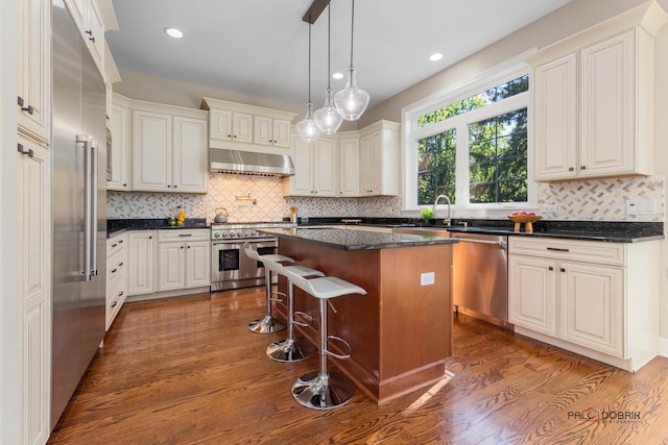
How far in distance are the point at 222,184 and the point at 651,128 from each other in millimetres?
4834

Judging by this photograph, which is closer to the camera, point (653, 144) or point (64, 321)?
point (64, 321)

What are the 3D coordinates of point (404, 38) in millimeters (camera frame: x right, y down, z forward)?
(785, -2059, 3361)

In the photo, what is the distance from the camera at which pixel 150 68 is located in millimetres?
4043

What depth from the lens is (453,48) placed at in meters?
3.59

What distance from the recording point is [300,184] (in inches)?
203

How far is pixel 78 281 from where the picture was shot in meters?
1.67

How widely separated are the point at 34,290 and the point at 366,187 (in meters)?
4.50

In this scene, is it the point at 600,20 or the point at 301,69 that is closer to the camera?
the point at 600,20

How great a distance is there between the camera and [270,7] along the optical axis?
286 cm

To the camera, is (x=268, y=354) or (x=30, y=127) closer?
(x=30, y=127)

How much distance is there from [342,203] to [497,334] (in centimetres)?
367

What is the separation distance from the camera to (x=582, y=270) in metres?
2.23

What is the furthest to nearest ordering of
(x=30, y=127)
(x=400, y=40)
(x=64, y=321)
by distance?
1. (x=400, y=40)
2. (x=64, y=321)
3. (x=30, y=127)

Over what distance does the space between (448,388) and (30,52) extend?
8.72ft

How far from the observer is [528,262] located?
8.41 feet

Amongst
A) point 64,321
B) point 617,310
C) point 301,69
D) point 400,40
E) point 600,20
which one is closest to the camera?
point 64,321

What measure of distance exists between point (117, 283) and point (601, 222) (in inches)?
180

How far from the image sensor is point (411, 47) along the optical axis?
3.55 meters

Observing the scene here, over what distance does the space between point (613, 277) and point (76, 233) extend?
3343 millimetres

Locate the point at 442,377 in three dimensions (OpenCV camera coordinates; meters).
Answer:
(0.72, 1.04, 2.01)

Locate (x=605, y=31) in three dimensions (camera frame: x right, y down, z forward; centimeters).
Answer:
(207, -146, 230)

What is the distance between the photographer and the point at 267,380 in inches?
78.3
